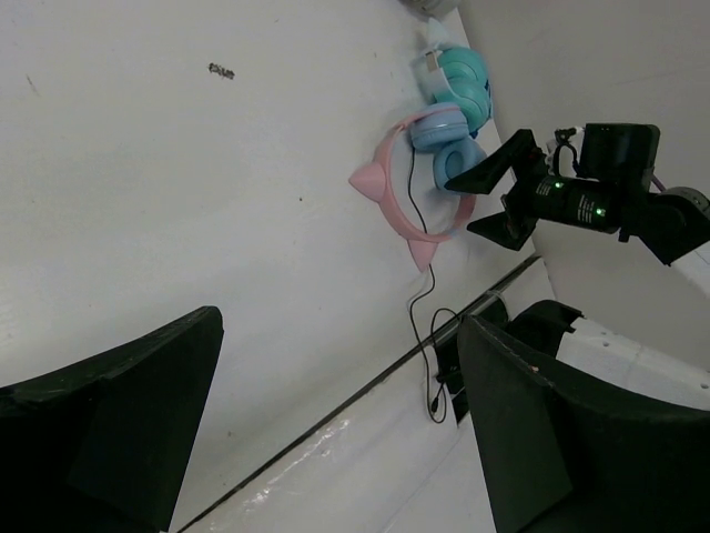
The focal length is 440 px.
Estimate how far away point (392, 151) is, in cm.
57.1
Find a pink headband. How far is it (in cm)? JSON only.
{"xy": [371, 178], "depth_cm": 56.7}
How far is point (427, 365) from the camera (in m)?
0.59
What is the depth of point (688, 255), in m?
0.43
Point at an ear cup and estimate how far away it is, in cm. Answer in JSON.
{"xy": [459, 156], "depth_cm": 64.4}
